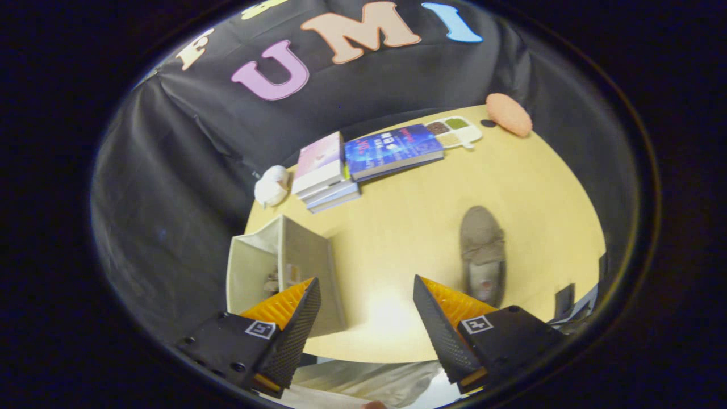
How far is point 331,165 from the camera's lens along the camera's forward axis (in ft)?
1.544

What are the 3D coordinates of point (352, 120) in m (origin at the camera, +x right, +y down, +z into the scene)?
(-0.066, -0.449, 0.711)

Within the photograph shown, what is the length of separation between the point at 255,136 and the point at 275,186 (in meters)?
0.417

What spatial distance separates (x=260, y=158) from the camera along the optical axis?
2.758 ft

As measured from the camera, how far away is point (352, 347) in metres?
0.280

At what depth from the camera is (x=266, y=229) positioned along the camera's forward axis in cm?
33.9

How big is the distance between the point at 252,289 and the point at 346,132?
2.530ft

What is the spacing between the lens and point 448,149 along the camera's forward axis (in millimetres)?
472

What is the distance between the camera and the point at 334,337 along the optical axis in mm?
307

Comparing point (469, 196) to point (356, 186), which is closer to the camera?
point (469, 196)

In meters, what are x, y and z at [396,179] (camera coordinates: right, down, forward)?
(0.075, -0.097, 0.479)

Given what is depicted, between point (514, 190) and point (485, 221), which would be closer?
point (485, 221)

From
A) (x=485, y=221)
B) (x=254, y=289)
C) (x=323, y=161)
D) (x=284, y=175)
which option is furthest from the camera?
(x=284, y=175)

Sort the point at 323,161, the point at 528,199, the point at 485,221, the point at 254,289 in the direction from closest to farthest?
the point at 485,221, the point at 528,199, the point at 254,289, the point at 323,161

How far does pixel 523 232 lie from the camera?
0.280m

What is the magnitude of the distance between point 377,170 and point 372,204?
4.01 inches

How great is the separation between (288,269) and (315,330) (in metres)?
0.130

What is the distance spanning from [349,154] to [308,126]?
1.284ft

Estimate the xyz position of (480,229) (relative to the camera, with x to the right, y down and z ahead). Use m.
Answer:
(0.175, 0.032, 0.254)

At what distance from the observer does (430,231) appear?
36.7 centimetres

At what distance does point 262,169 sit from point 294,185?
0.607 meters

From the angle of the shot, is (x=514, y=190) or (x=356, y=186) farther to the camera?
(x=356, y=186)

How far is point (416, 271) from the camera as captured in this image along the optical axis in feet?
1.085
